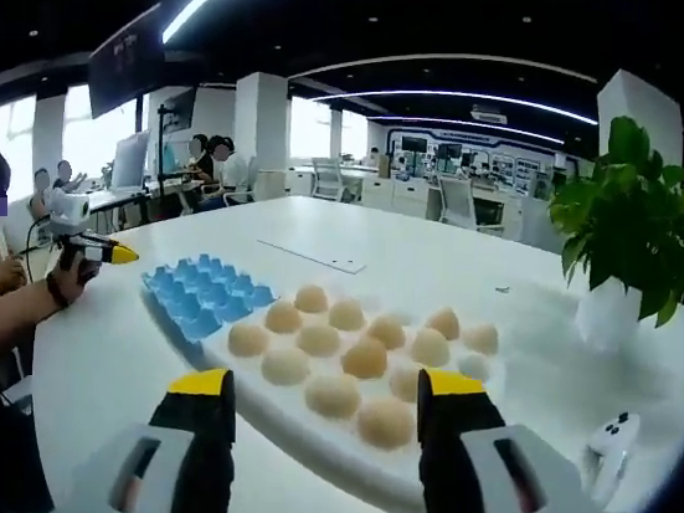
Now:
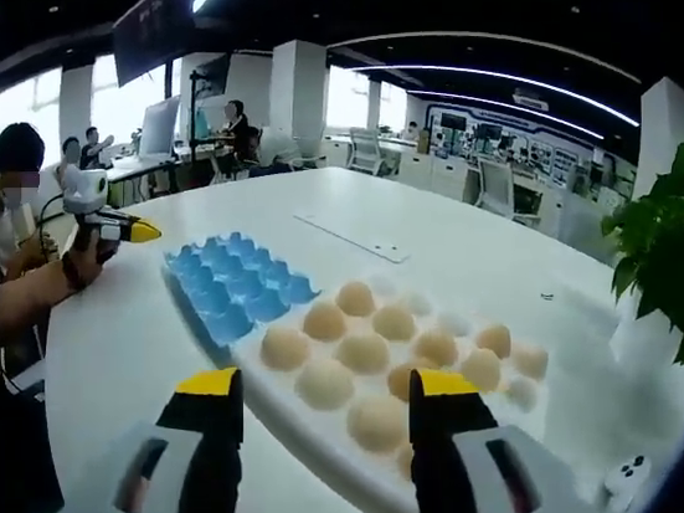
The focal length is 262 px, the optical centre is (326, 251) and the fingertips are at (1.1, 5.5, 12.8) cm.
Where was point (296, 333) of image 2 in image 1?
[258, 328]
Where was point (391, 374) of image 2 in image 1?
[344, 356]
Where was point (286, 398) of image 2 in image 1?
[250, 379]
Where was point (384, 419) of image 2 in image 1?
[339, 391]
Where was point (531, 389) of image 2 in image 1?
[484, 363]
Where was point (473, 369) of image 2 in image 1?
[422, 349]
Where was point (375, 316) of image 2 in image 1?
[329, 312]
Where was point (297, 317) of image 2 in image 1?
[259, 316]
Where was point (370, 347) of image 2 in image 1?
[324, 335]
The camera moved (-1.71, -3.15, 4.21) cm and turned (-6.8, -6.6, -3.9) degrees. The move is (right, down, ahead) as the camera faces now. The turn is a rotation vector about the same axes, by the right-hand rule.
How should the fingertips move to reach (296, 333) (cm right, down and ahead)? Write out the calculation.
In image 1: (258, 328)
Lens distortion: small
Without the rotation = (258, 328) rotated by (6.8, 6.6, 3.9) degrees = (287, 290)
Shift in y = 290 - 333 = -43 px
Pixels from centre = 290 - 251 = 39 px
Depth = (focal length · move down - pixels from centre · move ahead) / shift = (262 · (-3.15) - 39 · 4.21) / (-43) = (-825.3 - 164.19) / (-43) = -989.49 / (-43) = 23.0 cm
Right of the camera ≈ -2.8 cm
Down from the camera ≈ 7.5 cm
From the fingertips = (right, down, depth) - fingertips = (-2.8, 7.5, 23.0) - (1.1, 5.5, 12.8) = (-3.9, 2.0, 10.2) cm
Is that point where the fingertips would close? no
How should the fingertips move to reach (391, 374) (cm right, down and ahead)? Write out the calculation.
In image 1: (344, 356)
Lens distortion: too large to triangulate
Estimated depth ≈ 20.0 cm
Right of the camera ≈ 5.5 cm
Down from the camera ≈ 10.5 cm
From the fingertips = (right, down, depth) - fingertips = (5.5, 10.5, 20.0) - (1.1, 5.5, 12.8) = (4.4, 5.0, 7.2) cm
Is that point where the fingertips would close? no
